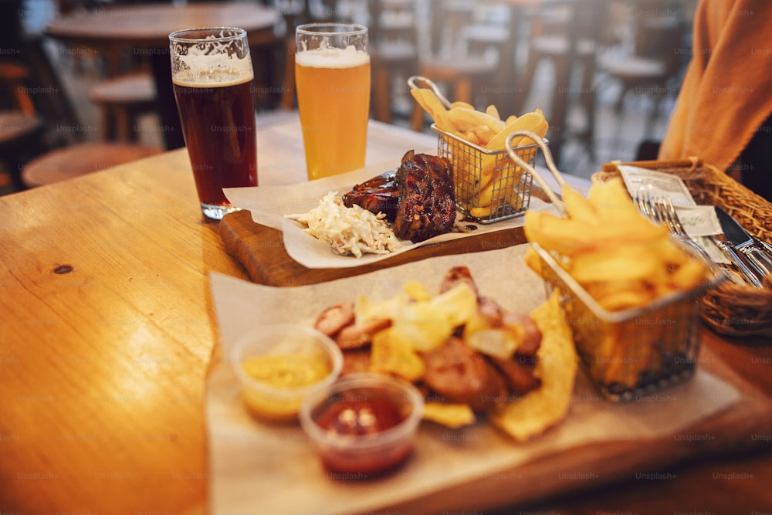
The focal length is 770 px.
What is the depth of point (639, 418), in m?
0.450
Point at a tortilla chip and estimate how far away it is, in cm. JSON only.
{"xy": [550, 375], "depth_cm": 46.0}
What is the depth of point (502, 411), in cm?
44.7
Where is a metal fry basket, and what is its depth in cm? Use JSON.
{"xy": [627, 332], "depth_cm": 43.8}
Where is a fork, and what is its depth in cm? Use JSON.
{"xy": [677, 231], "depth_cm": 63.9}
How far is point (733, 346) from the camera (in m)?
0.529
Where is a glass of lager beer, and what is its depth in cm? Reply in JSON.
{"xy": [215, 110], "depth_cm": 67.1}
